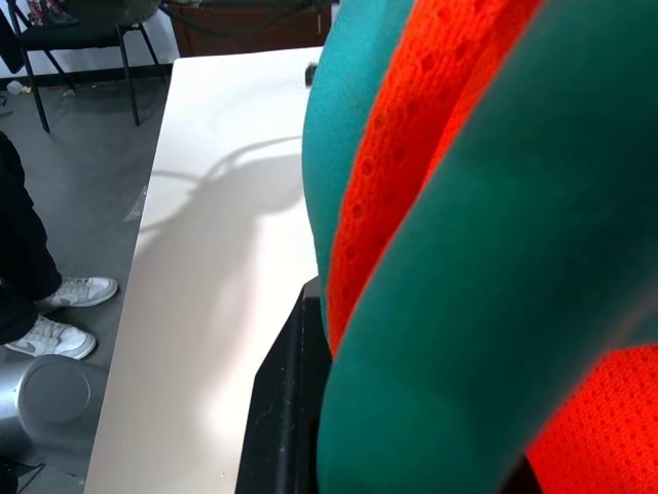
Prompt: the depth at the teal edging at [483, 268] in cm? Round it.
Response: 4cm

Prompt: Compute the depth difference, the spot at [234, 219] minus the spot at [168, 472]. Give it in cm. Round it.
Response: 14cm

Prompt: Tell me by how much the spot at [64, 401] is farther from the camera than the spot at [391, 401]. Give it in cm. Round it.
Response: 27cm

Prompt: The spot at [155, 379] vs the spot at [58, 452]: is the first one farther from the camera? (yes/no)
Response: No

